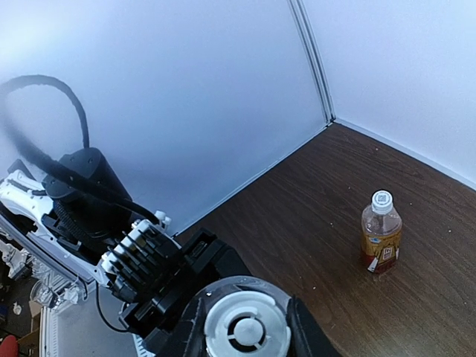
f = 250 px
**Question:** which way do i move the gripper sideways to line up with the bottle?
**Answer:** Right

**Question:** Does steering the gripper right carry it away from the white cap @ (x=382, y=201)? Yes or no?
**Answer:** No

